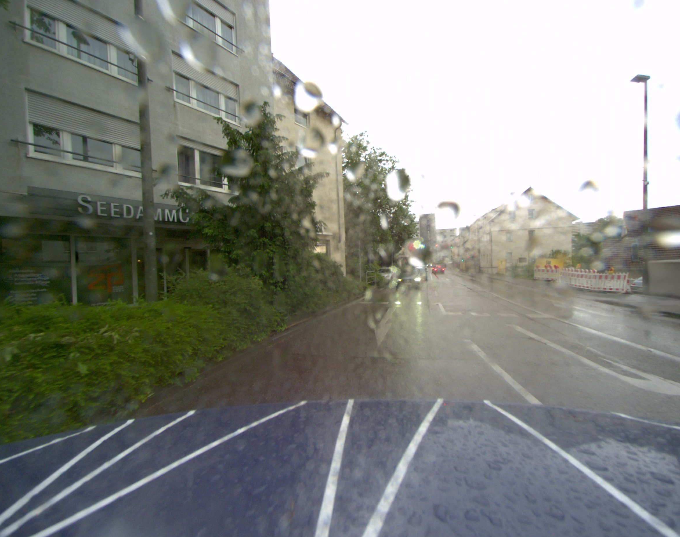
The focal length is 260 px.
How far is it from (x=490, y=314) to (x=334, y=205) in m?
11.7

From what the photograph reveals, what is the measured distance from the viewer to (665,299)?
9.24m

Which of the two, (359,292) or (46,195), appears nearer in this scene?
(46,195)

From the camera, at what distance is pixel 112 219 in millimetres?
7218

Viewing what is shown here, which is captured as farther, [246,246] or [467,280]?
[467,280]

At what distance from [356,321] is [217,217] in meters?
4.91

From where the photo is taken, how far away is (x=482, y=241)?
43.6 metres

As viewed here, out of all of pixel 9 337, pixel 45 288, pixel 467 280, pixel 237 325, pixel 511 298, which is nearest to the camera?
pixel 9 337

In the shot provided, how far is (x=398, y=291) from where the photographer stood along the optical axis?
711 inches

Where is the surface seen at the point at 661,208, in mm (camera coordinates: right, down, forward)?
(44192, -8231, 34060)

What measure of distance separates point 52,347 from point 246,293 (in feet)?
8.99

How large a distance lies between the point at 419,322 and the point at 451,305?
383cm

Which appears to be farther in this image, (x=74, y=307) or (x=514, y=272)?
(x=514, y=272)

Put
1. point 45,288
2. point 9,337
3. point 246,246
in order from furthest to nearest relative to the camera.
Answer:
point 45,288 → point 246,246 → point 9,337

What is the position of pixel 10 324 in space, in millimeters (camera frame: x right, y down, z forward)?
(-3414, 578, 2920)

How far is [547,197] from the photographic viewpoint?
33547 millimetres

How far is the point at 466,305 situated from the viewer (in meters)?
11.1

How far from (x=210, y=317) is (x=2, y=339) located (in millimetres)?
2273

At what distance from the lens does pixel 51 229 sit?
8.16 m

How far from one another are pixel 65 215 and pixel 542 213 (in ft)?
144

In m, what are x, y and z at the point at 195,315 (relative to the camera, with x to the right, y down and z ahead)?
(-2.30, 0.75, 4.36)

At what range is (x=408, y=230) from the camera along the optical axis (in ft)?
95.5

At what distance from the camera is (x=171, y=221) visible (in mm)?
8085
